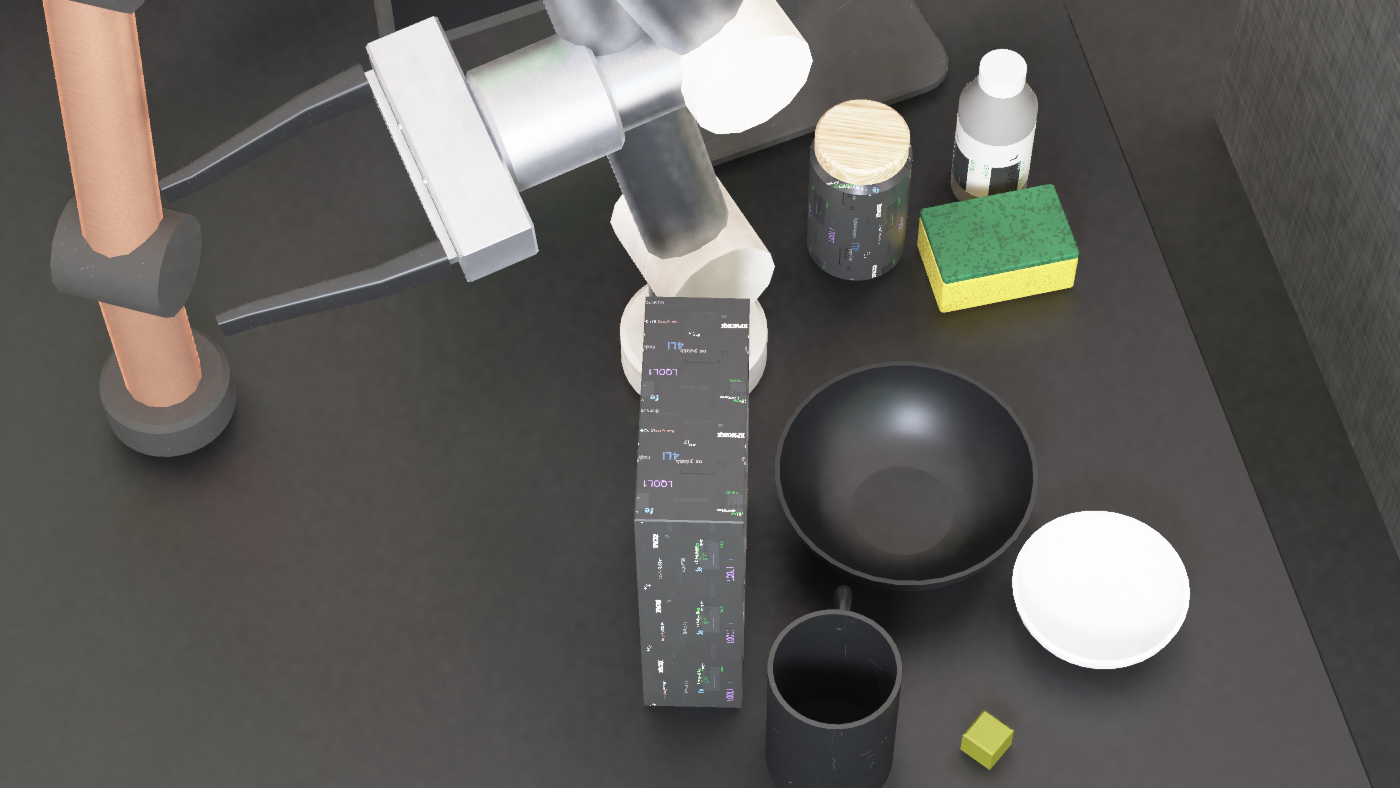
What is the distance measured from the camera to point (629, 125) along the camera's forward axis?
4.962 feet

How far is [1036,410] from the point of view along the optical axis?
1802mm

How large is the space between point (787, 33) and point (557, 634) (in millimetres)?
427

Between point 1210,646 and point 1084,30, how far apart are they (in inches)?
46.56

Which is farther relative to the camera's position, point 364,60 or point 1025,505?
point 364,60

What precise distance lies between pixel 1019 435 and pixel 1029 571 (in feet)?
0.279

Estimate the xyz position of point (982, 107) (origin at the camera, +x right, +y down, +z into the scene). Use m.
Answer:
(0.182, -0.184, 1.814)

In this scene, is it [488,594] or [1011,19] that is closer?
[488,594]

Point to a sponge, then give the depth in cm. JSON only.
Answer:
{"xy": [997, 248], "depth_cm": 182.4}

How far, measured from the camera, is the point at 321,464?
178.4 cm

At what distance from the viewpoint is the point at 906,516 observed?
5.757ft

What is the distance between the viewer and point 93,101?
5.089 feet

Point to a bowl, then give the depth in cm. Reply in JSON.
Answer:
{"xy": [906, 475], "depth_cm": 177.1}

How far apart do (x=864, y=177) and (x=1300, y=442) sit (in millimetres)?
878

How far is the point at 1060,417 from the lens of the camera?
1.799 metres

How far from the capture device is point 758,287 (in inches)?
67.86

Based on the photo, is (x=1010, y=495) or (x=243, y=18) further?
(x=243, y=18)

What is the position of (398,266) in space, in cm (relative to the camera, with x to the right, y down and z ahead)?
(-15.8, -6.7, 147.8)

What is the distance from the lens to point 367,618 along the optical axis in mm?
1723
